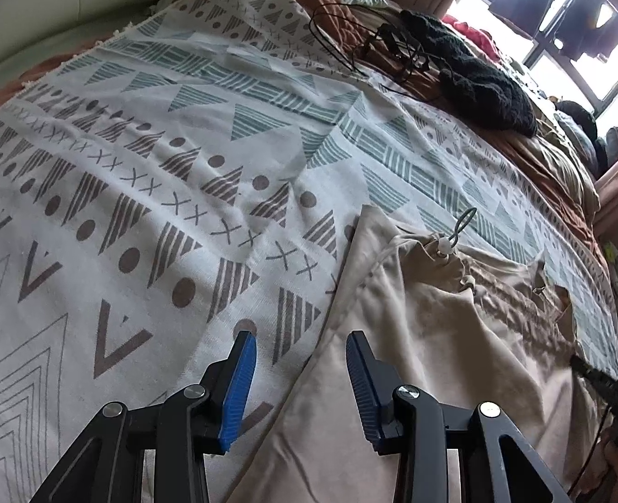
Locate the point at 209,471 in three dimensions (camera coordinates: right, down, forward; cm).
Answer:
(-4.8, 10.7, 10.1)

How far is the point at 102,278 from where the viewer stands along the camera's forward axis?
135mm

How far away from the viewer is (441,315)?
196 millimetres

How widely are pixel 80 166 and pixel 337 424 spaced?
0.256 metres

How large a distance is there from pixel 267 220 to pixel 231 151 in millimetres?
86

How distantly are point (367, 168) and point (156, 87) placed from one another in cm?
26.3

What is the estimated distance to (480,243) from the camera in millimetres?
320

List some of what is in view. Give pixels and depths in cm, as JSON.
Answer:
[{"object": "patterned blanket", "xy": [136, 176], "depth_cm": 18.2}]

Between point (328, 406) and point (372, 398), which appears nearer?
point (372, 398)

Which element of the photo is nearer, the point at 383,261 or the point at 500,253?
the point at 383,261

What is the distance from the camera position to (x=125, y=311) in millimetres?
131

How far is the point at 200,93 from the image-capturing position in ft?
0.891

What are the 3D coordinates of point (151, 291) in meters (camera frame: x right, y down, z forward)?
(-0.089, 0.022, 0.142)

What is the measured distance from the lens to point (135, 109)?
8.79 inches

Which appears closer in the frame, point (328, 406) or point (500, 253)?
point (328, 406)

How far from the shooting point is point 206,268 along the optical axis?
15.7 cm

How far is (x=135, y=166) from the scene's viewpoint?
0.612 ft

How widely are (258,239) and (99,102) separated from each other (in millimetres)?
252
